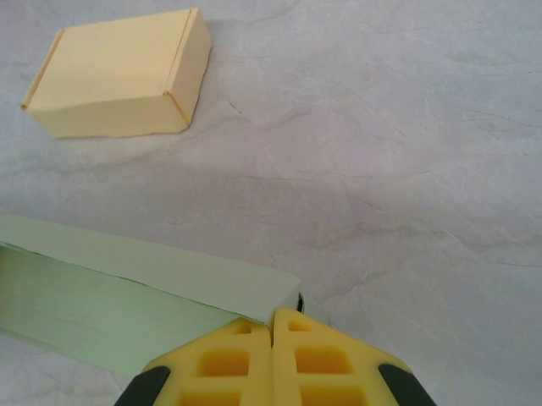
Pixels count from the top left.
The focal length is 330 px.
Could you tell me how long the closed tan paper box is in the real world, in inches? No need to be exact. Return JSON.
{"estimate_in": 6}
What depth does the camera see the closed tan paper box at, in inches? No need to be exact. Return JSON.
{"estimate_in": 11}
